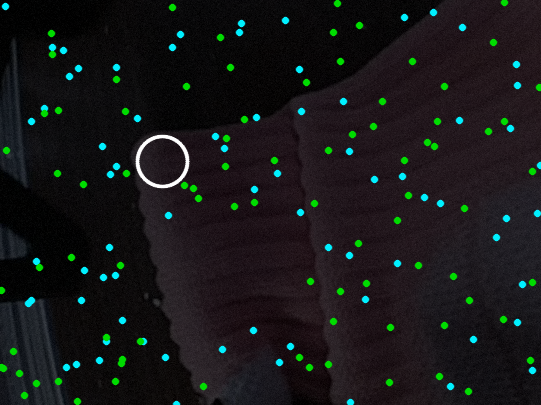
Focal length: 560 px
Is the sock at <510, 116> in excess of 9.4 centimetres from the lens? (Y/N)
N
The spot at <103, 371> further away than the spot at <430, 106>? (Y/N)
Y
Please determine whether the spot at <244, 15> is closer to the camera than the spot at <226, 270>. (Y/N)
N
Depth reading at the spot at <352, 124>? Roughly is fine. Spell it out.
Nine centimetres
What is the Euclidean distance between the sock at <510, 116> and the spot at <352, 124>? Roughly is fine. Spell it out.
Three centimetres
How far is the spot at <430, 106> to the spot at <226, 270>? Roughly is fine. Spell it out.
Four centimetres
